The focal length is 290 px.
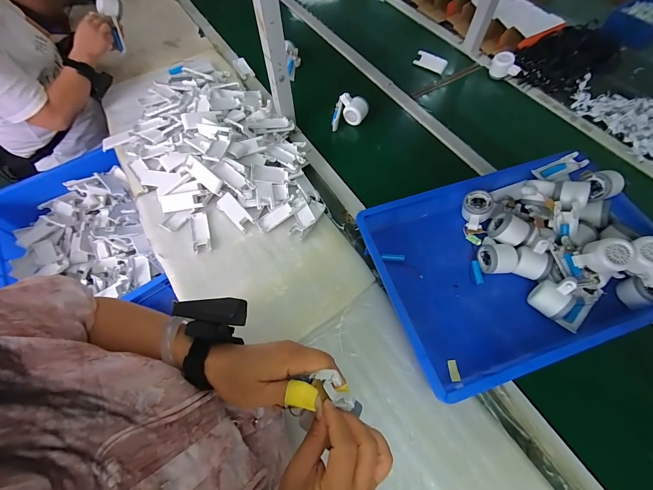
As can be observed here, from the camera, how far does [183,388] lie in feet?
0.88

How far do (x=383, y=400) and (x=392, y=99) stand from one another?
31.60 inches

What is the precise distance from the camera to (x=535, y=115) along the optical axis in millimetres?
860

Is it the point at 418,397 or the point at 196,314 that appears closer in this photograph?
the point at 196,314

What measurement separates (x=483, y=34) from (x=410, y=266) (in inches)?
33.76

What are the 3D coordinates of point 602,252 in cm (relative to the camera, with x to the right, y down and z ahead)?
(47.8, 1.3, 49.9)

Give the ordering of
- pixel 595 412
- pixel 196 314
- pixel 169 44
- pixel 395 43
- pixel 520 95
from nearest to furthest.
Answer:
pixel 196 314 → pixel 595 412 → pixel 520 95 → pixel 169 44 → pixel 395 43

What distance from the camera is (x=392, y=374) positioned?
51.1 cm

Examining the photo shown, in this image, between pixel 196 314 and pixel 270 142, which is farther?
pixel 270 142

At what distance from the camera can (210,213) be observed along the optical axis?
26.23 inches

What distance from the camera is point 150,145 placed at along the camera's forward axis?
0.75m

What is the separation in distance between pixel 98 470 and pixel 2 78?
3.473 feet

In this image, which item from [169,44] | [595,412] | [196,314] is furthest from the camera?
[169,44]

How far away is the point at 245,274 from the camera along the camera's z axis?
0.60 metres

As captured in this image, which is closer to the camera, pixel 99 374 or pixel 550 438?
pixel 99 374

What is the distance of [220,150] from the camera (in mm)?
629

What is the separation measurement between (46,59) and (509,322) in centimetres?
129.8

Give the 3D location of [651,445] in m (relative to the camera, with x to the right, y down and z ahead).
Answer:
(0.539, 0.332, 0.477)

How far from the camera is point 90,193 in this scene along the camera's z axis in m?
0.85

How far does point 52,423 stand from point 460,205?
2.266 feet

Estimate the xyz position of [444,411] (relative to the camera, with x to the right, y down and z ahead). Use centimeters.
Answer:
(20.0, 28.2, 48.7)

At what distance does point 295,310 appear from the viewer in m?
0.56

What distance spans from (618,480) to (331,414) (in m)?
0.55
